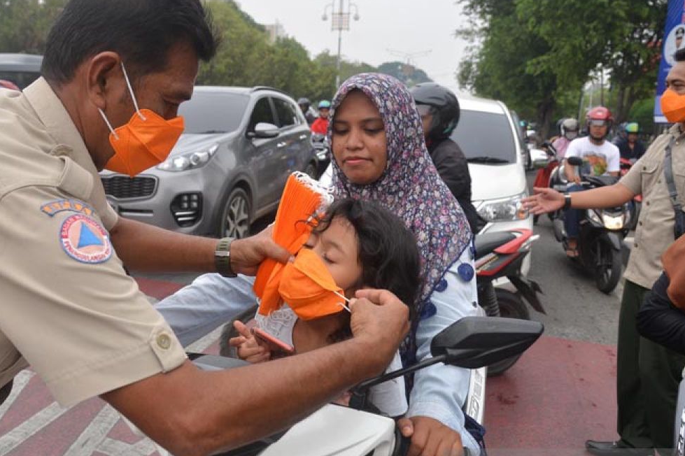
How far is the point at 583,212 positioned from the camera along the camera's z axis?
6.05 m

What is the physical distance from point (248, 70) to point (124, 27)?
31.4 metres

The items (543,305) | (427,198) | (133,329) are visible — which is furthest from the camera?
(543,305)

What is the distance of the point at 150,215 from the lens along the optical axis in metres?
5.28

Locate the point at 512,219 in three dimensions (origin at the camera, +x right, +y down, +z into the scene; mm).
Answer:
(1419, -68, 4706)

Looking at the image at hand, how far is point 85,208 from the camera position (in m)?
1.05

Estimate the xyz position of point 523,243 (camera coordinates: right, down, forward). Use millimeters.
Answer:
(1149, 100, 3580)

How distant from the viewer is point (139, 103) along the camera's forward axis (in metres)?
1.37

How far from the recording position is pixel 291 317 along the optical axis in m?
1.55

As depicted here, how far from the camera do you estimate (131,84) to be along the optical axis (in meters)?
1.33

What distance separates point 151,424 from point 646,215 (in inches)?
112

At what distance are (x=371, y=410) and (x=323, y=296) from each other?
37 cm

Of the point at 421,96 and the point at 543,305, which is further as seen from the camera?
the point at 543,305

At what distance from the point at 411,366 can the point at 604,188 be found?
2.50 m

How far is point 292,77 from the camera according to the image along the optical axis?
37.3 meters

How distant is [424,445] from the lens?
134 cm

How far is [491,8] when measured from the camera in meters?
25.1

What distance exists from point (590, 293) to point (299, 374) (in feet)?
18.4

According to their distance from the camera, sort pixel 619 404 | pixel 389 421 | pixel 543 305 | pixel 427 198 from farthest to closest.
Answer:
pixel 543 305
pixel 619 404
pixel 427 198
pixel 389 421

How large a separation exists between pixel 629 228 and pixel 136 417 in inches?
233

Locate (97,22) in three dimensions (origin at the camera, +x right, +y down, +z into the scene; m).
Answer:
(-0.59, -0.50, 1.30)

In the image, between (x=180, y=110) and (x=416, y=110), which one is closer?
(x=416, y=110)

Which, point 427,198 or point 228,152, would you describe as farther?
point 228,152
